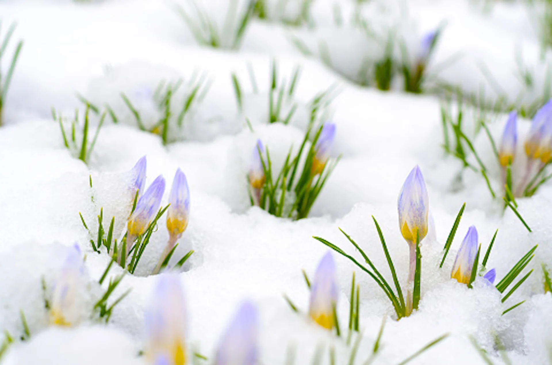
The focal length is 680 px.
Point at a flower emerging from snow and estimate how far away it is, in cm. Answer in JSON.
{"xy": [68, 290], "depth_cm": 30.7}
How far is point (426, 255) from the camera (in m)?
0.390
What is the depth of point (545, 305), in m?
0.363
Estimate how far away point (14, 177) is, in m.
0.428
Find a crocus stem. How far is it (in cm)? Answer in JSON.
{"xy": [410, 279], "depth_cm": 37.4}
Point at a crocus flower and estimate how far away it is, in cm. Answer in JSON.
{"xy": [176, 213], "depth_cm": 38.4}
